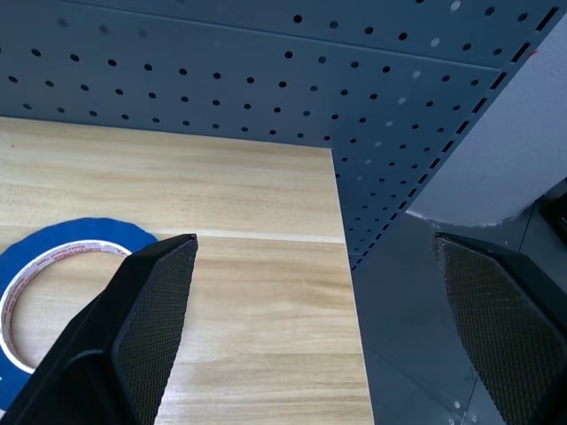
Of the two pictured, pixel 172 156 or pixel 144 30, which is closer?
pixel 144 30

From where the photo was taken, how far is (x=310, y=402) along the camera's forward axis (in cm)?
19.1

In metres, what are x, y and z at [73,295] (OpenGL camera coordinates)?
(-0.121, -0.049, -0.204)

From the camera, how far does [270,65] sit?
0.260 m

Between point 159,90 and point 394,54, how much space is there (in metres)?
0.182

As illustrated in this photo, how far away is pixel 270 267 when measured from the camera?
23.6cm

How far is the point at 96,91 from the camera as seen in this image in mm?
274

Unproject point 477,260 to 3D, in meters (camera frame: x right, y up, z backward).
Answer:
(0.047, -0.011, -0.082)

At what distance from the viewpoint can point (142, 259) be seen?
0.076 metres

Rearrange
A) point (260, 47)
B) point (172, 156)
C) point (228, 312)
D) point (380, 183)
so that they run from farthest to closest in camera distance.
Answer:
point (380, 183), point (172, 156), point (260, 47), point (228, 312)

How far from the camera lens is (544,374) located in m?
0.062

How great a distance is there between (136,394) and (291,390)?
0.149m

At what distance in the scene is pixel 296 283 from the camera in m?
0.232

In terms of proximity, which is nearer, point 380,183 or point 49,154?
point 49,154

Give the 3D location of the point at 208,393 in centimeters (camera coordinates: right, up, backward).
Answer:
(-3.7, -9.7, -18.5)

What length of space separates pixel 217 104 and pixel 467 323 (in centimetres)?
25.5

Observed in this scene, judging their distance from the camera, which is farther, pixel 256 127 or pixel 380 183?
pixel 380 183

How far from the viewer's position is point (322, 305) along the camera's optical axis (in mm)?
226

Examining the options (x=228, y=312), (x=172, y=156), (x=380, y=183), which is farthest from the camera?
(x=380, y=183)

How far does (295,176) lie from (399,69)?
11.7 cm

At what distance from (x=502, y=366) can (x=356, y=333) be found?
0.152 meters

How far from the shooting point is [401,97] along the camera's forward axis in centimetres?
29.4

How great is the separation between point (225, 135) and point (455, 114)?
0.210m
